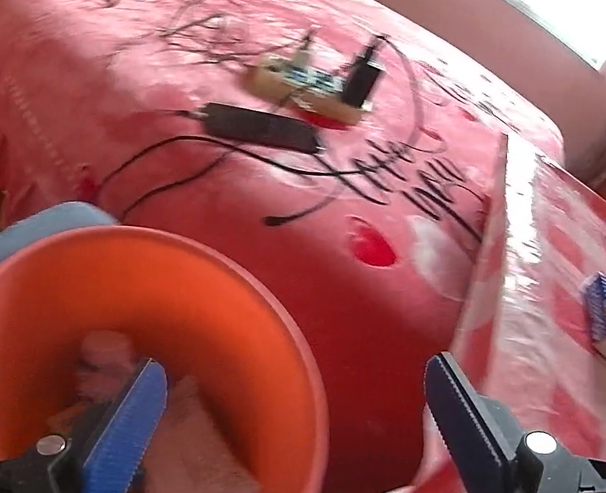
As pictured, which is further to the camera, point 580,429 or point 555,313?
point 555,313

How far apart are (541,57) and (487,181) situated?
2262 millimetres

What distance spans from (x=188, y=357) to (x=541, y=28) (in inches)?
109.58

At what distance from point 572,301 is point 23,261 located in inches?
15.06

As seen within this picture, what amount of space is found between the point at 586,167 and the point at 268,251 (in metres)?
2.733

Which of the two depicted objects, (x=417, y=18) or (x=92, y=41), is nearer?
(x=92, y=41)

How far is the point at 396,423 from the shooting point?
11.34 inches

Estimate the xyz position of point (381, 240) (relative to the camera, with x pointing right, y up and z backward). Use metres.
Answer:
(0.072, 0.005, -0.362)

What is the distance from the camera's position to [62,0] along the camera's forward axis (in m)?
0.542

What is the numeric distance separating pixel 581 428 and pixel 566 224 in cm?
26.6

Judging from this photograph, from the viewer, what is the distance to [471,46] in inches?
90.65

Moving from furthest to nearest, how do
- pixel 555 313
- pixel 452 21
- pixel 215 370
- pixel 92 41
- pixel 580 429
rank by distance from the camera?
pixel 452 21
pixel 92 41
pixel 215 370
pixel 555 313
pixel 580 429

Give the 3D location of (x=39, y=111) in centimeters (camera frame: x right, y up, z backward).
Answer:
(-33.7, 17.6, -41.7)

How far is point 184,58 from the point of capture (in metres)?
0.506

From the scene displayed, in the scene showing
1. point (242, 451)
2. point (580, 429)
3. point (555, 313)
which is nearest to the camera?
point (580, 429)

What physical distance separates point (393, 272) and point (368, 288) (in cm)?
3.4

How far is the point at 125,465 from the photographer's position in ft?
0.259

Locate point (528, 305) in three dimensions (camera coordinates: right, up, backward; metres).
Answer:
(0.149, -0.038, -0.235)

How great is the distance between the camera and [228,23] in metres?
0.676

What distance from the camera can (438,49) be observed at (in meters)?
1.308

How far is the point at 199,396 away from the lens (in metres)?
0.296

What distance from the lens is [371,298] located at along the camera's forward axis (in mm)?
313
